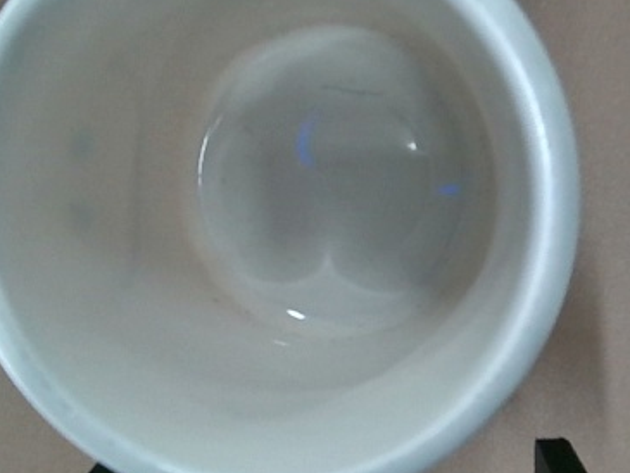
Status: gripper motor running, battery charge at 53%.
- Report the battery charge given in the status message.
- 53%
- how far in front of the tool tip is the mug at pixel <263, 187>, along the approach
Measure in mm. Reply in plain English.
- 27 millimetres ahead.
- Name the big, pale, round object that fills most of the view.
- It is a cup or similar round container, seen from above.
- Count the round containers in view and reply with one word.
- One
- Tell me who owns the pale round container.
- Can't tell from the photo.
